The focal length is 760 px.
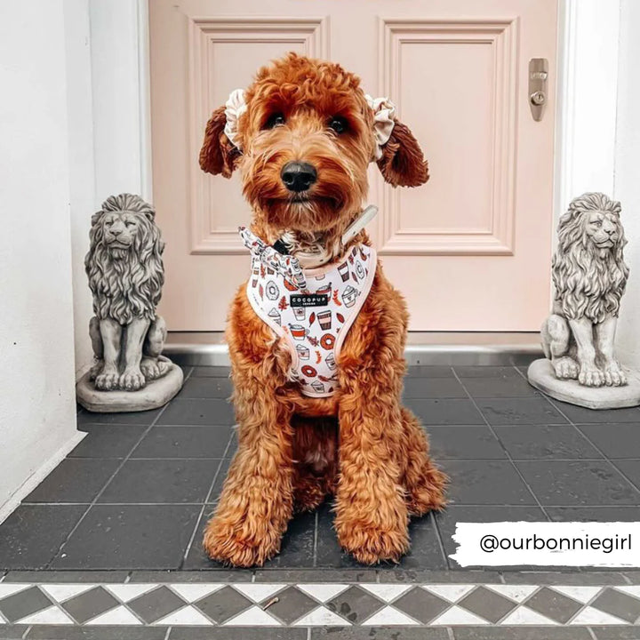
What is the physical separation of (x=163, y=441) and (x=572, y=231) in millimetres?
1557

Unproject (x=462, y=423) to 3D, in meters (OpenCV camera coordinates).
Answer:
(0.46, 0.34, 2.48)

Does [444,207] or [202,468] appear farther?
[444,207]

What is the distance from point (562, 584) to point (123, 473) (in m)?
1.18

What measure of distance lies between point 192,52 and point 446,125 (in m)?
1.07

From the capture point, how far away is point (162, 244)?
8.81 ft

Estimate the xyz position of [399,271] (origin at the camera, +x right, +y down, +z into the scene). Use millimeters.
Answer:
(334, -204, 3211)

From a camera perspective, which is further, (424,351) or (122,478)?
(424,351)

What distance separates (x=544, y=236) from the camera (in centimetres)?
317

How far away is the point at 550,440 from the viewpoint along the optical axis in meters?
2.31

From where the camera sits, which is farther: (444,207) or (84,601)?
(444,207)

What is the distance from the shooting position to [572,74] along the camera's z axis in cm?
296

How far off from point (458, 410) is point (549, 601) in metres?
1.21

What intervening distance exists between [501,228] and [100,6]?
1814mm

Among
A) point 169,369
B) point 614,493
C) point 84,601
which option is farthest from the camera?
point 169,369

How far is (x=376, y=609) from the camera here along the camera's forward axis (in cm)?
141

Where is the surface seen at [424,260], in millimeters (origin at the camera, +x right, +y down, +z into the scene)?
(437, -247, 3197)

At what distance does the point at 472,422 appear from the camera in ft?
8.16

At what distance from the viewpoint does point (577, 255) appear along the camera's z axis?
266 centimetres

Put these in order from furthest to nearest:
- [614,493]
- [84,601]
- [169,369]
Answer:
[169,369], [614,493], [84,601]

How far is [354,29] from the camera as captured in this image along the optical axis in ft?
10.0

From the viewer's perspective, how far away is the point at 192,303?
127 inches

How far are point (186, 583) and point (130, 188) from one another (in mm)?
1905
